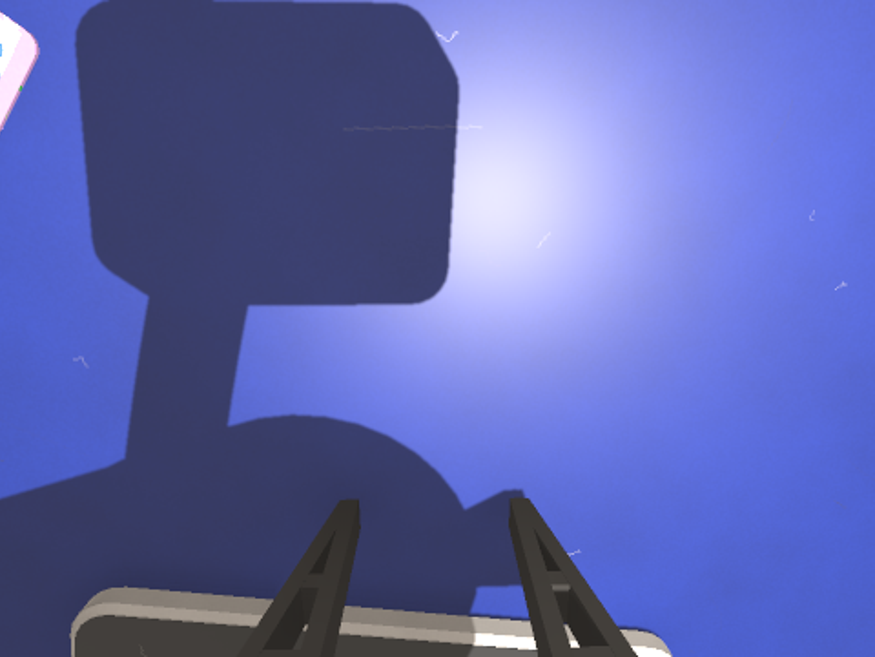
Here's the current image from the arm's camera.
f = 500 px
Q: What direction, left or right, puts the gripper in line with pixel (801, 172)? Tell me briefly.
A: Right, judging by the image.
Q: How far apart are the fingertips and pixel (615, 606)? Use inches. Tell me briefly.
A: Around 2.3 in, I'd say.
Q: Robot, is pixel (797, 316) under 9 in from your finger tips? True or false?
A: true
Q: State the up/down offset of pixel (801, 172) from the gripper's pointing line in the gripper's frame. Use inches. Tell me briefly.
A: Target offset 3.1 in up.
